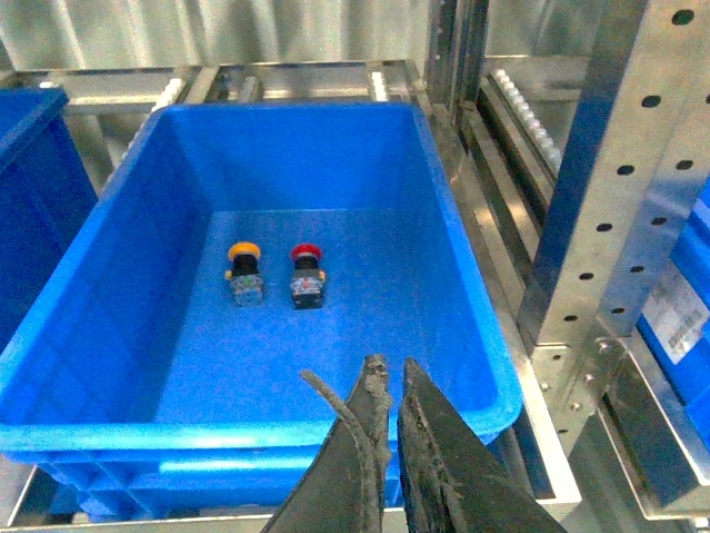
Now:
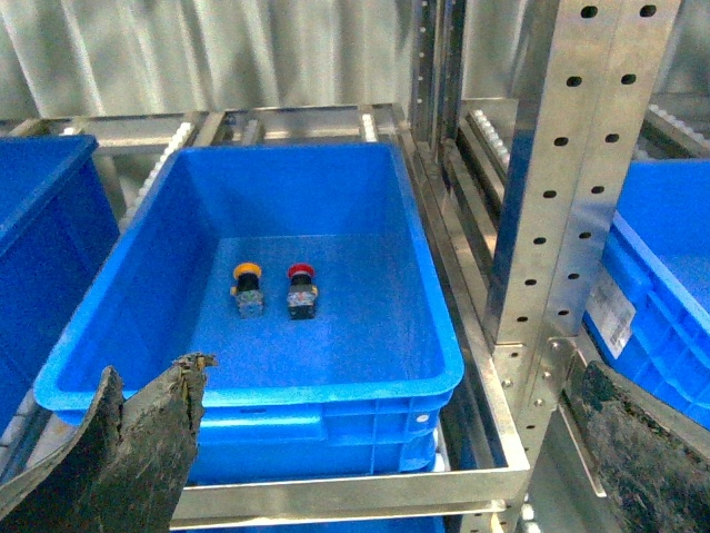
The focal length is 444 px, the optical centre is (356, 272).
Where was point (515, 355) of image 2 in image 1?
[556, 358]
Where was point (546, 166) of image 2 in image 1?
[626, 133]
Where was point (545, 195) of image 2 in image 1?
[619, 171]
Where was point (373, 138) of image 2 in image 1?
[385, 99]
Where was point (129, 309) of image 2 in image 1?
[101, 303]
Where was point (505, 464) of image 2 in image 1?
[550, 493]
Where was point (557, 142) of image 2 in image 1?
[645, 103]
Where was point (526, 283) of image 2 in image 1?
[580, 277]
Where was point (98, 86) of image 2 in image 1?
[78, 35]
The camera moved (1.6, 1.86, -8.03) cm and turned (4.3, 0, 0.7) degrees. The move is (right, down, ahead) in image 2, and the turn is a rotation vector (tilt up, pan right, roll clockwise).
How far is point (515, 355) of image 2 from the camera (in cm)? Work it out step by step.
In image 1: (556, 358)
Lens distortion: small
With the camera's turn undone = (556, 358) rotated by (-4.3, 0, -0.7) degrees = (561, 391)
Disparity in x = 561 - 515 = 46 px
Pixels from centre = 561 - 356 = 205 px
Depth = (focal length × move right - pixels from centre × move ahead) / disparity = (444 × 1.6 - 205 × (-8.03)) / 46 = (710.4 - (-1646.15)) / 46 = 2356.55 / 46 = 51.2 cm
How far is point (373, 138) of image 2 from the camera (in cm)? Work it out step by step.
In image 1: (385, 99)
Lens distortion: small
With the camera's turn undone = (385, 99) rotated by (-4.3, 0, -0.7) degrees = (382, 136)
Disparity in x = 382 - 373 = 9 px, too small to triangulate
Depth ≈ 106.1 cm
